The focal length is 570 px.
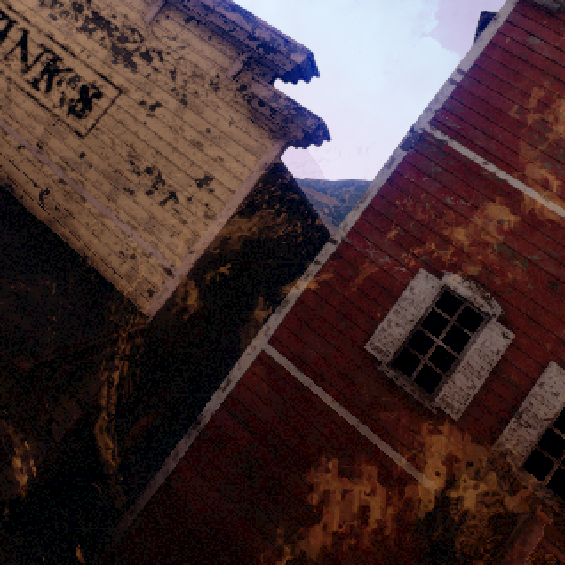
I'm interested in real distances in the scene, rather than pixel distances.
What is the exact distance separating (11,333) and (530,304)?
650 centimetres

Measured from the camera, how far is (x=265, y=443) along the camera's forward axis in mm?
8443

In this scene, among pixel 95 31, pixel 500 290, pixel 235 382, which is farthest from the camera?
pixel 95 31

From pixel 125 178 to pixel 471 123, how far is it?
546 centimetres

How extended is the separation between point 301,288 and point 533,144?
396cm

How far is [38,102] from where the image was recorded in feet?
30.9

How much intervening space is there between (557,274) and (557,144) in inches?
72.8

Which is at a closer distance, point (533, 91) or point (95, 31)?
point (533, 91)

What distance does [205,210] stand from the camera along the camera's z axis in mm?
8711

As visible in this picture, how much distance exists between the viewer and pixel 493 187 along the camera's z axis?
8008 mm

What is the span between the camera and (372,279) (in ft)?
27.1

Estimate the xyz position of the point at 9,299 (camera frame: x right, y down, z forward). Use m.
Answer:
(-3.29, 0.14, 7.09)

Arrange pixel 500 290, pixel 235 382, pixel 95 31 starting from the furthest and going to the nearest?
pixel 95 31, pixel 235 382, pixel 500 290

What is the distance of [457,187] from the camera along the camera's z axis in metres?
8.10

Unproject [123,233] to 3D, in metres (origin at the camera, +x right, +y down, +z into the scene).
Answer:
(-2.48, -0.82, 8.93)

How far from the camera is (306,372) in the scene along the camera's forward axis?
8.38m

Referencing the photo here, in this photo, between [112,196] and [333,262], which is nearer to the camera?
[333,262]

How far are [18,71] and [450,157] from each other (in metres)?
7.50

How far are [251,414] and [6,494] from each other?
374 cm

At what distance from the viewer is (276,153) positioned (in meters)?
8.52

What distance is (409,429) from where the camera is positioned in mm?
8074

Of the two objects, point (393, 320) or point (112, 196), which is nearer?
point (393, 320)

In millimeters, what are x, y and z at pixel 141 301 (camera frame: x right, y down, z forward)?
(-2119, 204, 8803)
